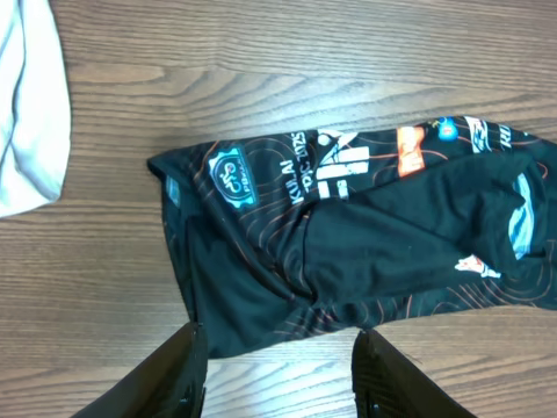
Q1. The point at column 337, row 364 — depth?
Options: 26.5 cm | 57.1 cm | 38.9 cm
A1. 38.9 cm

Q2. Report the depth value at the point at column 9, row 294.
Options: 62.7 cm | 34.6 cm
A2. 34.6 cm

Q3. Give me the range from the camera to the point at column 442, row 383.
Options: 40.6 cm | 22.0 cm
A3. 40.6 cm

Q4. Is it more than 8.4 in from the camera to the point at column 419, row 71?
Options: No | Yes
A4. Yes

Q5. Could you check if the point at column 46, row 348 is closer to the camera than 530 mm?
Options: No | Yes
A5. Yes

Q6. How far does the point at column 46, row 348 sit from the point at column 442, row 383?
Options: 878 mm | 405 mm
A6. 405 mm

